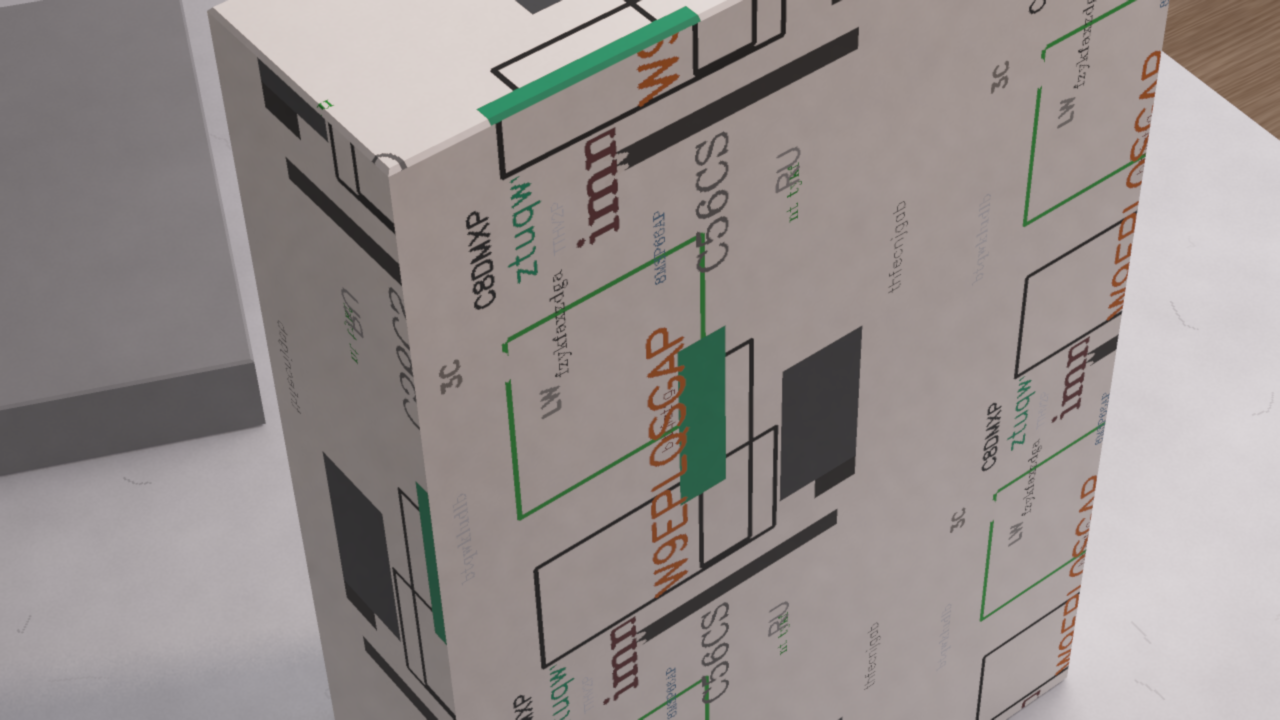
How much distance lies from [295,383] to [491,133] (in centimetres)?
8.9

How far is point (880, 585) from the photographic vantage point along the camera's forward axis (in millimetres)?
541

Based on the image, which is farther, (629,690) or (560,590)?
(629,690)

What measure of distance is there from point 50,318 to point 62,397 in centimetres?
3.1

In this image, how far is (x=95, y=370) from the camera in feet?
2.224

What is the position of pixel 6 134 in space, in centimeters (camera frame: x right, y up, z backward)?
(-18.6, 6.6, -74.9)

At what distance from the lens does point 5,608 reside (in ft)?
2.144

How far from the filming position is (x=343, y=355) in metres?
0.427

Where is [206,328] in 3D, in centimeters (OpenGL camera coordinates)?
(-11.7, 0.9, -68.8)

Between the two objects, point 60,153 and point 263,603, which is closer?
point 263,603

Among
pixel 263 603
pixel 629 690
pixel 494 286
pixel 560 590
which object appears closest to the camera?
pixel 494 286

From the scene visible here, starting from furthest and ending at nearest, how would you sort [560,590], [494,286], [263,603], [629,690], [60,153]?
[60,153]
[263,603]
[629,690]
[560,590]
[494,286]

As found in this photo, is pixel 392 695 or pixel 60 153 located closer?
pixel 392 695

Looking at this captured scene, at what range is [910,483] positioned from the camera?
524mm

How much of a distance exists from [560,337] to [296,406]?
0.063m

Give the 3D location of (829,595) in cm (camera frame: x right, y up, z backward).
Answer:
(3.9, -4.9, -52.9)

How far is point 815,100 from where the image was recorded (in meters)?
0.430

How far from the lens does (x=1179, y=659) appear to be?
0.632m

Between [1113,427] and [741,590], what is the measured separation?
214 millimetres

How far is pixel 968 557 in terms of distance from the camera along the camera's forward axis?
55.9 cm

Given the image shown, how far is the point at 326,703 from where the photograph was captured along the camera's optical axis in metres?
0.629

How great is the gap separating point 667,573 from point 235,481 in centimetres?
22.8

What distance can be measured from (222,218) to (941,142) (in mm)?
311
